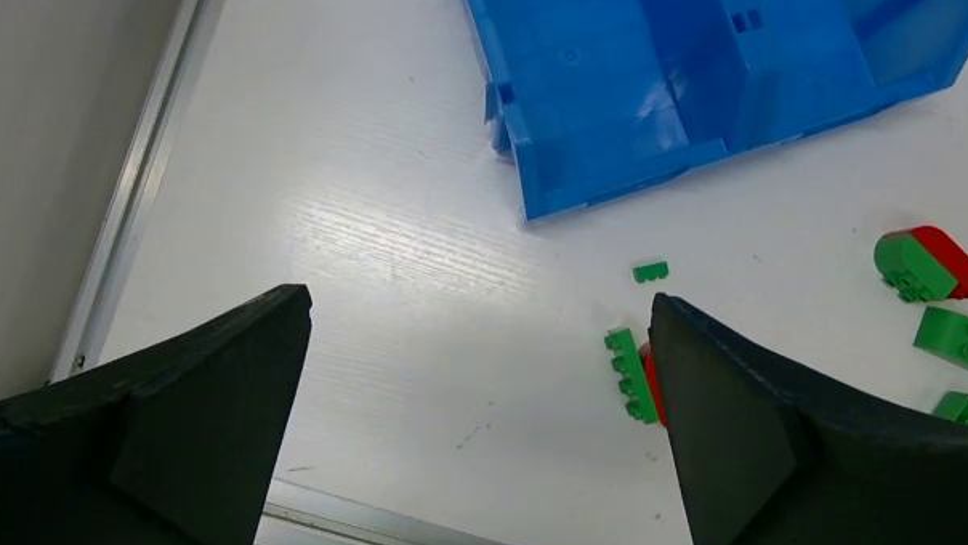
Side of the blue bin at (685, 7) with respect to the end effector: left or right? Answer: Right.
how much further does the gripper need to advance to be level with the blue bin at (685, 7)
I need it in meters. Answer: 0.290 m.
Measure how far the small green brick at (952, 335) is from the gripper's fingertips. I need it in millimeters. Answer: 436 mm.
